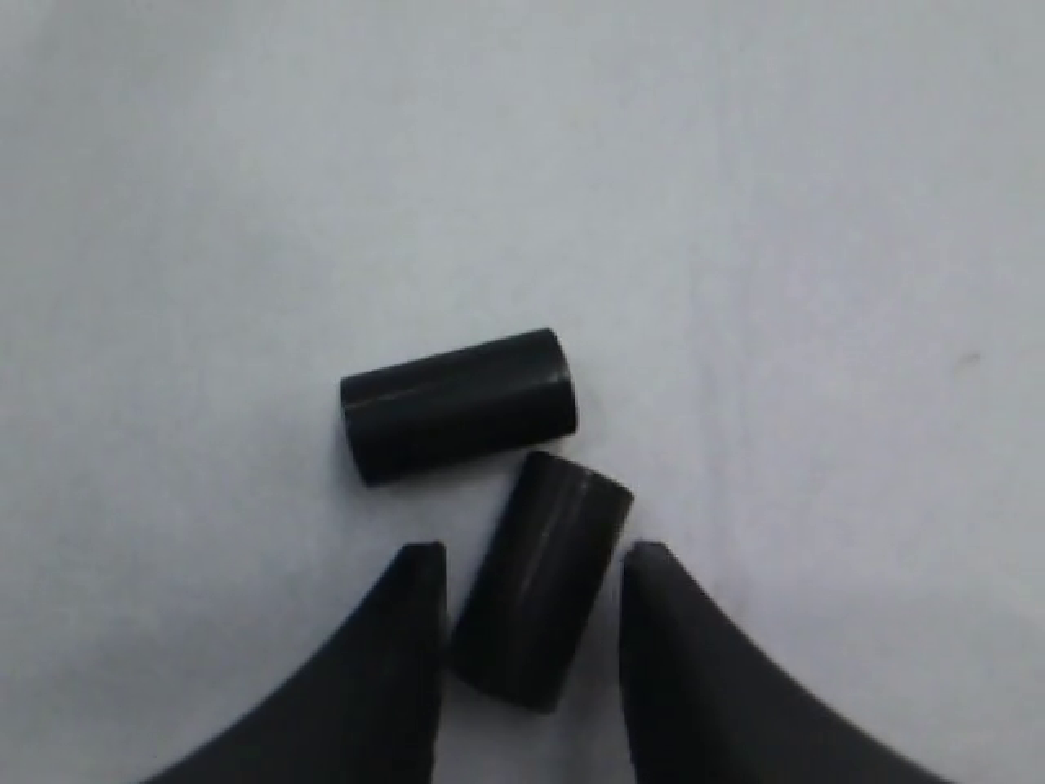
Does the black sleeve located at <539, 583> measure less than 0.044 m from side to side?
yes
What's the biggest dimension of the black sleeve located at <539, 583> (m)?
0.035 m
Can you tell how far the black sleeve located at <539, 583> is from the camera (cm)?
11.9 cm
